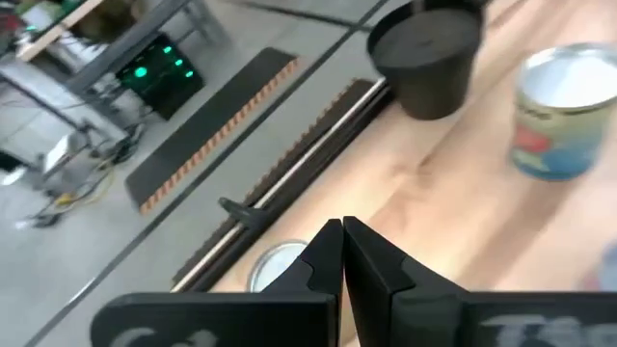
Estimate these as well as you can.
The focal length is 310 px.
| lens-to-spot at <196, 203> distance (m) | 1.82 |
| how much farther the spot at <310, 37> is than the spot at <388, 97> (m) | 1.93 |
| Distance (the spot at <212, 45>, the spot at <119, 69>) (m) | 1.02 |
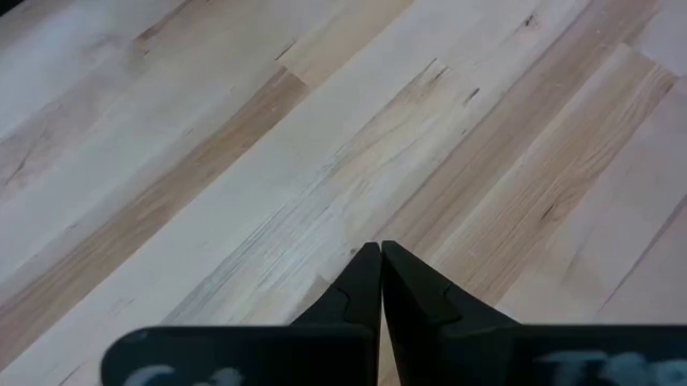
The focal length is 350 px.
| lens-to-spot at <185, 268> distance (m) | 0.21 |
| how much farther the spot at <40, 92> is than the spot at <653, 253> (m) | 0.05 |
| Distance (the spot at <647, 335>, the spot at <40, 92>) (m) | 0.34 |
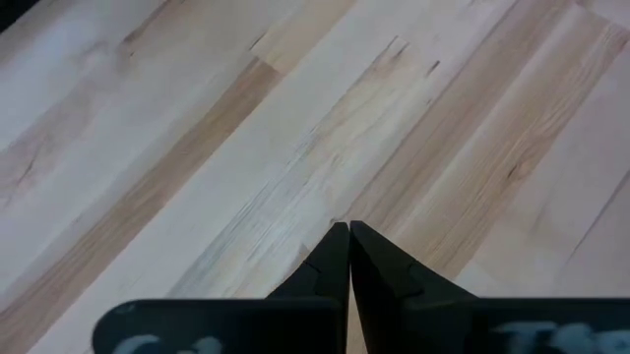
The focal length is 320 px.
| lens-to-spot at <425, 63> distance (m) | 0.23 |
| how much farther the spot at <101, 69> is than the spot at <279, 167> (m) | 0.04 |
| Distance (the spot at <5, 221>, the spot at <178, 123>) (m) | 0.14 |
